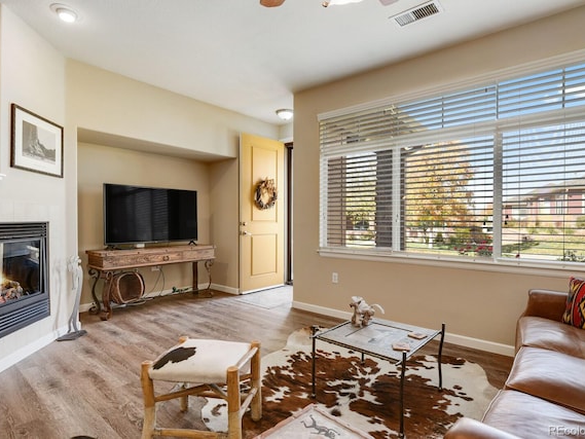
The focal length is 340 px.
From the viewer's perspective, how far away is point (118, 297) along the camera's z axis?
385cm

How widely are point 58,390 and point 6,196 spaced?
1.51 metres

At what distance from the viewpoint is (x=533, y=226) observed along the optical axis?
2.74 m

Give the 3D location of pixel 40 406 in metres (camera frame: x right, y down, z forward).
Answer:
(-1.50, 1.12, 2.00)

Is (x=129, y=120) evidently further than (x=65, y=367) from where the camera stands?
Yes

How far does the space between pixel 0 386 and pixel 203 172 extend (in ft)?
12.1

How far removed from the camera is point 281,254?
18.3ft

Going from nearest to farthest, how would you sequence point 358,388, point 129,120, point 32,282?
1. point 358,388
2. point 32,282
3. point 129,120

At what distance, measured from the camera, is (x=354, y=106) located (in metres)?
3.71

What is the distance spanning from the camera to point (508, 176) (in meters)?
2.82

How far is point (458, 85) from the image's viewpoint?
9.99 ft

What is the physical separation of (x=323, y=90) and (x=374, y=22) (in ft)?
4.24

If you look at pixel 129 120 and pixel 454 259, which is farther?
pixel 129 120

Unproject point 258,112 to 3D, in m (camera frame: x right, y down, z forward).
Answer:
(-0.51, -1.59, 5.03)

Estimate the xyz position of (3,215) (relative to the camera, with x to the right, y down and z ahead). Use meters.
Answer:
(-2.20, -0.03, 2.54)

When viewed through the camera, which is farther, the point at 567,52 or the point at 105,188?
the point at 105,188

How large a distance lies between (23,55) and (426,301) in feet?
13.4

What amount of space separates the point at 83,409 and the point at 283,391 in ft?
3.86

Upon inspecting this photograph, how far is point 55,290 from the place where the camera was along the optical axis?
3.15m

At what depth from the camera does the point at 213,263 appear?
5.30 metres

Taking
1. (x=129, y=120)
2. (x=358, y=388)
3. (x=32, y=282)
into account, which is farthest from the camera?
(x=129, y=120)

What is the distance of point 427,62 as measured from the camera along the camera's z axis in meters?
3.24

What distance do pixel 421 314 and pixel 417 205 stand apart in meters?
1.04
